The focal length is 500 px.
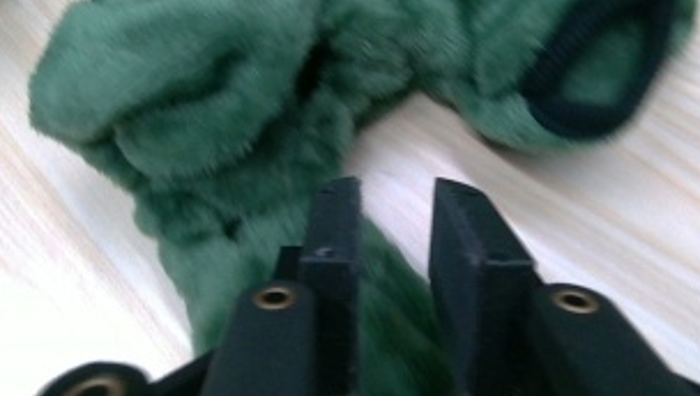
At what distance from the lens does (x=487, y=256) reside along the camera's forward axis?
0.076 meters

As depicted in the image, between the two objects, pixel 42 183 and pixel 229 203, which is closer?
pixel 229 203

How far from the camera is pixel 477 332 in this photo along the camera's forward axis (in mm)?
77

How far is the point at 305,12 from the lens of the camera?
0.432ft

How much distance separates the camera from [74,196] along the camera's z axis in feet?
0.568

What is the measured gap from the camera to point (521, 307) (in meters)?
0.075

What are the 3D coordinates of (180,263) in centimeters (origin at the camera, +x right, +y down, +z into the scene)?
(-4.7, 1.8, 13.8)

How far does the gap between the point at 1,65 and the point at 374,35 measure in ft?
0.538

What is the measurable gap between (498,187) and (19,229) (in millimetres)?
162

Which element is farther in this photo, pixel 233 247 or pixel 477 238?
pixel 233 247

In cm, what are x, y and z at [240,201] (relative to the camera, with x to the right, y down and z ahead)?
(-3.1, 0.1, 14.1)

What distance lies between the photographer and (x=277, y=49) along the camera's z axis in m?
0.127

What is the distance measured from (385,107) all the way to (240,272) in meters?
0.095

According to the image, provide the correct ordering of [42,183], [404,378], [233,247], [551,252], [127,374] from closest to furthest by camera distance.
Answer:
[127,374] → [404,378] → [233,247] → [551,252] → [42,183]

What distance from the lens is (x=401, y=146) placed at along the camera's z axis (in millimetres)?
176

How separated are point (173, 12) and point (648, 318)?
15.3 cm

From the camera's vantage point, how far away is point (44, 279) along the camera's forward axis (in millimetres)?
159

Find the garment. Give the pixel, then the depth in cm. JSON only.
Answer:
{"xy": [238, 67], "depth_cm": 12.7}
